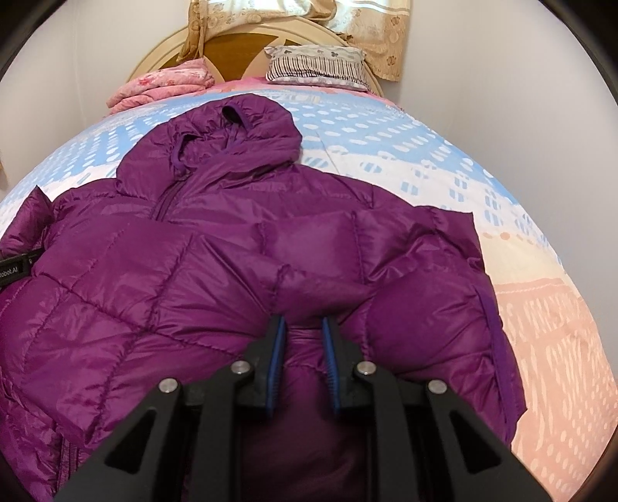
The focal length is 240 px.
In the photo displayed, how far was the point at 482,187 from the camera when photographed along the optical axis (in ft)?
0.959

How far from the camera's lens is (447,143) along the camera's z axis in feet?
1.540

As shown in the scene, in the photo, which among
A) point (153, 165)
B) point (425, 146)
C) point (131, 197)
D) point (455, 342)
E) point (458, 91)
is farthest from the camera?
point (458, 91)

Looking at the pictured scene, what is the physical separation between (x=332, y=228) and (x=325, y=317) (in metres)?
0.057

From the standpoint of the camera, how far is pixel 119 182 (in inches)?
7.42

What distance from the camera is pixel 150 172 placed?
19.6 centimetres

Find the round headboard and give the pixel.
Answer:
[240, 46]

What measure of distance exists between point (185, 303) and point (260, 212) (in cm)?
8.2

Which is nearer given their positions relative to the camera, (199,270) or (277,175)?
(199,270)

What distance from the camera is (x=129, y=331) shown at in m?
0.094

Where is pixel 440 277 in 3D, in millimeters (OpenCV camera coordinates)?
(72, 7, 108)

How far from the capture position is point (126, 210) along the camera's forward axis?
0.538 ft

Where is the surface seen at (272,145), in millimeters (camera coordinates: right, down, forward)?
(-33, -130, 237)

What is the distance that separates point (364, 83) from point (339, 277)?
138.9 cm

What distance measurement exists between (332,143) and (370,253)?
254 millimetres

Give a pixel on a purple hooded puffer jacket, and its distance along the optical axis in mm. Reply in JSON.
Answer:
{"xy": [232, 263], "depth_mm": 119}

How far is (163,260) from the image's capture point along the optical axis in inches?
4.54

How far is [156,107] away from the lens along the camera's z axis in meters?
0.633

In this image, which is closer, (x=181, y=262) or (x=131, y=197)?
(x=181, y=262)
